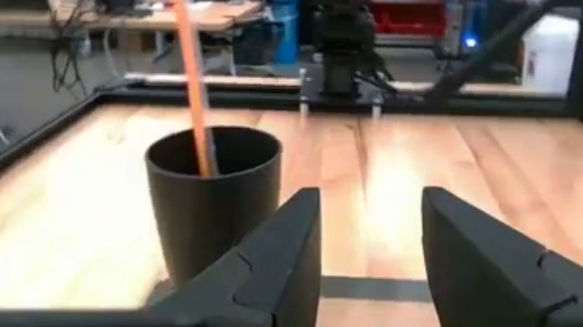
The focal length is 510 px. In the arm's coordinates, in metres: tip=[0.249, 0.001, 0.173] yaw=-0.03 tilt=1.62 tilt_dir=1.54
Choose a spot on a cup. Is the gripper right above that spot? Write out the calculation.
Cup: pixel (212, 192)
Spot straight below the gripper: below the image
Gap right in the image ≈ -0.068 m
Gap up in the image ≈ 0.136 m
Image right, in the arm's axes = (cos(yaw), sin(yaw)) = (cos(-0.03), sin(-0.03)) = (1.000, -0.030)
Image up, in the arm's axes = (-sin(yaw), cos(yaw)) = (0.030, 1.000)
Move = gap right * image right + gap up * image up = -0.068 * (1.000, -0.030) + 0.136 * (0.030, 1.000) = (-0.064, 0.138) m
New position = tip + move = (0.249, 0.001) + (-0.064, 0.138) = (0.185, 0.139) m
Length of the move = sqrt((-0.064)^2 + 0.138^2) = 0.152 m
Lined up (within 0.02 m)? 0.152 >= 0.02, so no
